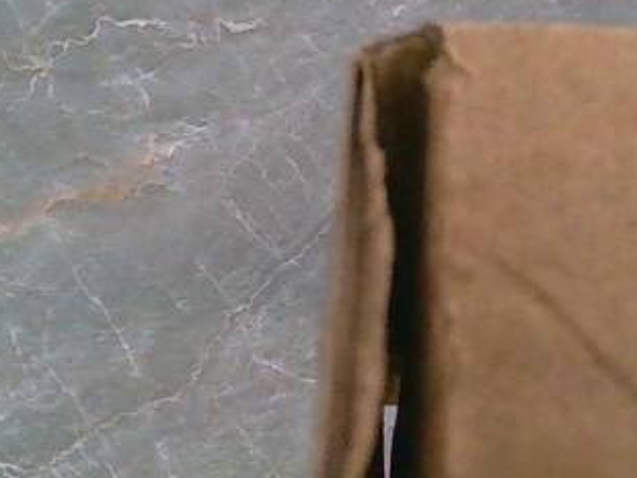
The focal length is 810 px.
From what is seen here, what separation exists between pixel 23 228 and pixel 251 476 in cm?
8.0

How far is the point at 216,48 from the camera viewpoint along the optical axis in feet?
0.771

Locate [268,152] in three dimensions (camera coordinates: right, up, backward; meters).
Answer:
(-0.014, 0.025, -0.231)

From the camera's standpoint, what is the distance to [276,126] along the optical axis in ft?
0.774

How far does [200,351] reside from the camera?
20.3 cm

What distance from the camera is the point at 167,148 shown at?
217 millimetres

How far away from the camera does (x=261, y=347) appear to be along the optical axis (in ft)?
0.693

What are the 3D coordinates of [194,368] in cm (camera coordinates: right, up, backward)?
(-3.0, -3.2, -20.1)

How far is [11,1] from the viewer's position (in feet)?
0.692

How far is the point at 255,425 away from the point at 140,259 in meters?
0.050

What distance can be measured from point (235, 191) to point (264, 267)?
2.2 centimetres

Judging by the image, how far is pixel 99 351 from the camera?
19.2 centimetres

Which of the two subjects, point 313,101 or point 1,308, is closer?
point 1,308

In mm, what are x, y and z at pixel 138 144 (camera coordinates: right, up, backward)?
(-47, 25, -214)

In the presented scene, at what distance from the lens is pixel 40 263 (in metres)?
0.193

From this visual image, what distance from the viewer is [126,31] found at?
0.223 meters

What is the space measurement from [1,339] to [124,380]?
2.9cm

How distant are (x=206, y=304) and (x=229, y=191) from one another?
0.107 ft

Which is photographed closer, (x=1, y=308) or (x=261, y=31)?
(x=1, y=308)

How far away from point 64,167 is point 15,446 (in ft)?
0.220
